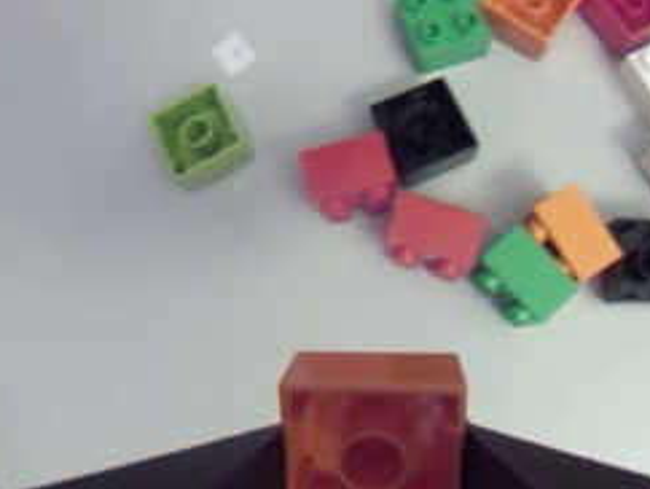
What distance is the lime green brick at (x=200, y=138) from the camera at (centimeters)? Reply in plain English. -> Roughly 24.2 cm.
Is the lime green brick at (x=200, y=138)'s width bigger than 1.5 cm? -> Yes.
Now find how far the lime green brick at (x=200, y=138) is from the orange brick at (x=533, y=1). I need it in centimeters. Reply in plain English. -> That's roughly 15.2 cm.
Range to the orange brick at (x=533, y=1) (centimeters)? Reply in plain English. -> Approximately 23.5 cm.
